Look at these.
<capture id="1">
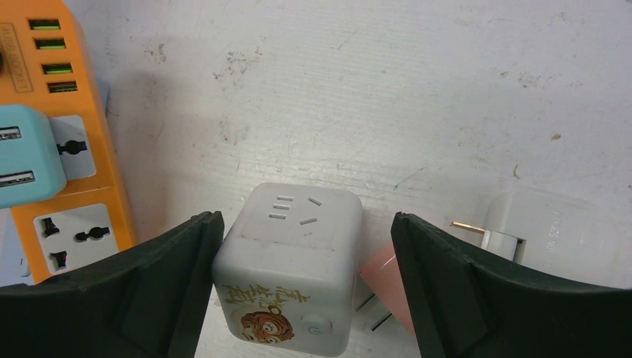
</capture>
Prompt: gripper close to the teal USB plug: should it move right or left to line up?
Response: left

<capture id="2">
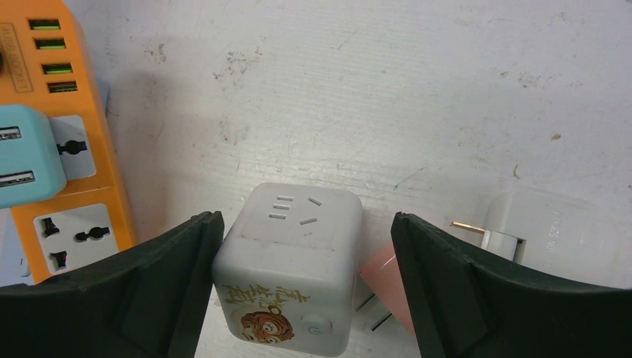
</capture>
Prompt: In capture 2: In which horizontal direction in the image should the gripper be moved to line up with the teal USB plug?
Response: left

